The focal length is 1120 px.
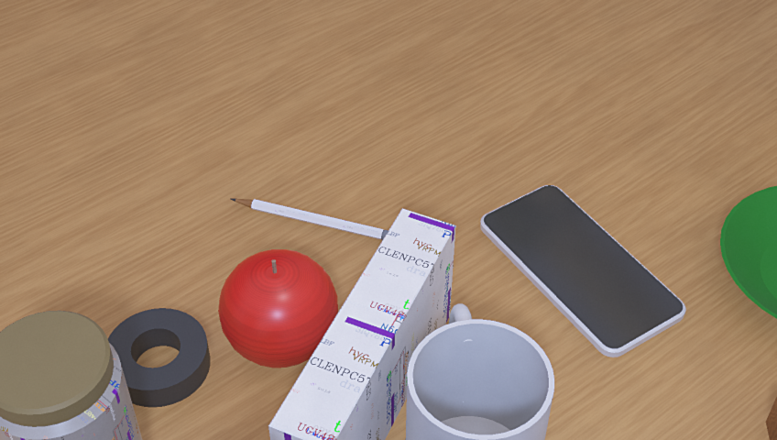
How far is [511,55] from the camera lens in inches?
38.16

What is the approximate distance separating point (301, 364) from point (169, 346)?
0.091 meters

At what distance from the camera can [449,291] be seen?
74.3cm

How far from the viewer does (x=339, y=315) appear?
65.1 centimetres

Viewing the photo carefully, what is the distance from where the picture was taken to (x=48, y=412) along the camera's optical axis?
559mm

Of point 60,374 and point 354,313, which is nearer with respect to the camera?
point 60,374

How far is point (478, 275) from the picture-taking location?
2.606 feet

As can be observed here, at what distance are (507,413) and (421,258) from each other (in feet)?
0.363

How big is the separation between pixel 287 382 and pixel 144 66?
1.177 ft

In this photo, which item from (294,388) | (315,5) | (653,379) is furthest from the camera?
(315,5)

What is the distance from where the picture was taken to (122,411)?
1.973 feet

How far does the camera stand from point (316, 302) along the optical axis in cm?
70.0

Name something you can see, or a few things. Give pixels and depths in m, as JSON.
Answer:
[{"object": "mug", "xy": [478, 383], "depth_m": 0.682}]

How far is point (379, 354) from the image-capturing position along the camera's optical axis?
2.072 ft

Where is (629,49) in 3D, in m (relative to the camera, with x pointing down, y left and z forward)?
(-0.149, -0.211, 0.976)

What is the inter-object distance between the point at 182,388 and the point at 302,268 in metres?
0.109

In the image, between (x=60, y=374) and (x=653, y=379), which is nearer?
(x=60, y=374)

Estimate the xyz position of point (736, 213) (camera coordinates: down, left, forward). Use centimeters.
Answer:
(-0.5, -25.0, 80.5)
